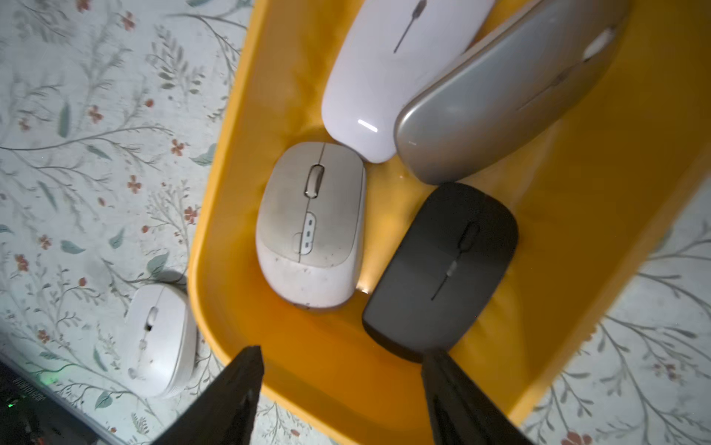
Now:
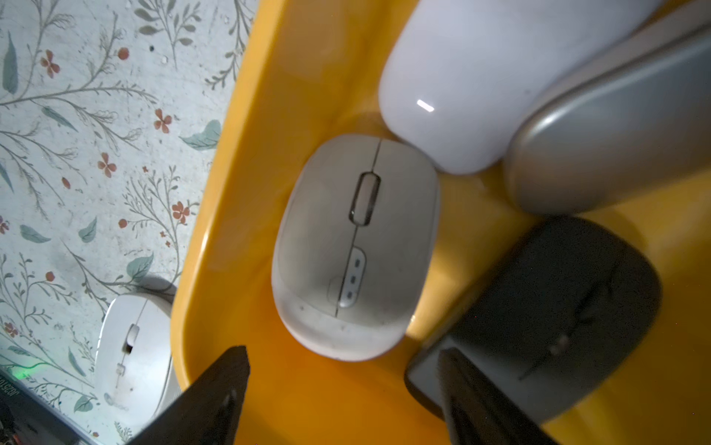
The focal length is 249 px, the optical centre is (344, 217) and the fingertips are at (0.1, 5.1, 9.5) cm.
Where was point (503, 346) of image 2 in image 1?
[417, 276]
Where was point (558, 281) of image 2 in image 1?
[447, 225]
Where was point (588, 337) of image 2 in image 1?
[470, 261]
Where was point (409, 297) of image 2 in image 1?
[348, 243]
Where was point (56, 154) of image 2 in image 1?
[95, 180]
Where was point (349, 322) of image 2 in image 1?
[309, 265]
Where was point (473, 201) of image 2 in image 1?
[399, 183]
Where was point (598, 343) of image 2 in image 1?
[478, 266]
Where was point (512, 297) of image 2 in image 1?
[419, 240]
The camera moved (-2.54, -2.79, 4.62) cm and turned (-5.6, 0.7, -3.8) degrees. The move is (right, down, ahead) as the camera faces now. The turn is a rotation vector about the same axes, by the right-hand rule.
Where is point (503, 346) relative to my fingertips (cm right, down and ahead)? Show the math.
Same point in image 1: (417, 276)
Lens distortion: small
With the camera's turn undone = (417, 276) rotated by (5.6, -0.7, 3.8) degrees = (409, 255)
Parallax in x = 409 - 503 = -94 px
Pixels from centre = 409 - 344 = 65 px
Depth = (focal length * move right - pixels from centre * move ahead) / parallax = (249 * (-2.54) - 65 * 4.62) / (-94) = (-632.46 - 300.3) / (-94) = -932.76 / (-94) = 9.9 cm
Right of the camera ~ 6.4 cm
Down from the camera ~ 4.8 cm
Offset = (right, down, depth) - fingertips = (6.4, 4.8, 9.9) - (0.1, 5.1, 9.5) = (6.3, -0.3, 0.4) cm
Is that point where the fingertips would close? no
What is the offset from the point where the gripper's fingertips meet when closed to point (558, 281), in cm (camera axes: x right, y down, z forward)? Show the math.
Same point in image 1: (447, 225)
Lens distortion: small
With the camera's turn undone = (447, 225) rotated by (5.6, -0.7, 3.8) degrees = (444, 207)
Parallax in x = 444 - 558 = -114 px
Pixels from centre = 444 - 344 = 100 px
Depth = (focal length * move right - pixels from centre * move ahead) / parallax = (249 * (-2.54) - 100 * 4.62) / (-114) = (-632.46 - 462) / (-114) = -1094.46 / (-114) = 9.6 cm
Right of the camera ~ 8.2 cm
Down from the camera ~ 2.3 cm
Offset = (right, down, depth) - fingertips = (8.2, 2.3, 9.6) - (0.1, 5.1, 9.5) = (8.1, -2.8, 0.1) cm
Is that point where the fingertips would close? no
